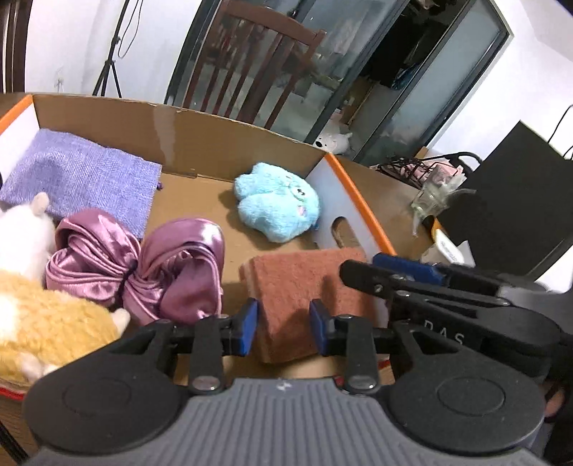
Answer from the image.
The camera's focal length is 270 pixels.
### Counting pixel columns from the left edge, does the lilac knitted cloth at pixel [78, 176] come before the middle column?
Yes.

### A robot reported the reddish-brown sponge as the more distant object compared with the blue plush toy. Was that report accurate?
No.

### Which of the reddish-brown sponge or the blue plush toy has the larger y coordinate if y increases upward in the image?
The blue plush toy.

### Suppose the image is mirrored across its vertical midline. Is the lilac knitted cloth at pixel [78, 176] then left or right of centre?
Right.

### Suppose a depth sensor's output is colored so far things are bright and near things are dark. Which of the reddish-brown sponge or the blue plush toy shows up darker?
The reddish-brown sponge.

